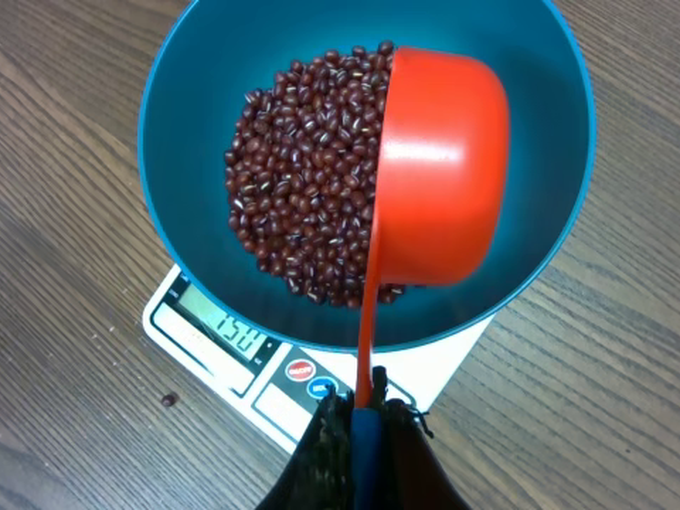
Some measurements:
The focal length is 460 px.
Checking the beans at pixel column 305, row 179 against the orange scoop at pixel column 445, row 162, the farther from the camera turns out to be the beans.
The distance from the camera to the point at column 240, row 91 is 21.9 centimetres.
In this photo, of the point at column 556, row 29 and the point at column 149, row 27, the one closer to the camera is the point at column 556, row 29.
